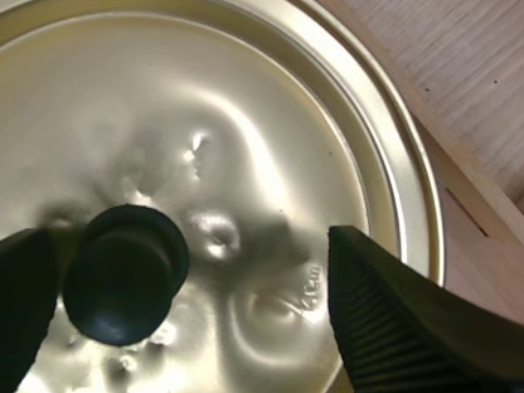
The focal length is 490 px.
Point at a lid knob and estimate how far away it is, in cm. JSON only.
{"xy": [126, 273], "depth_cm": 10.0}
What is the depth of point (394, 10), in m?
0.205
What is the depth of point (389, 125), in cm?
13.8
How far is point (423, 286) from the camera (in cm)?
8.1
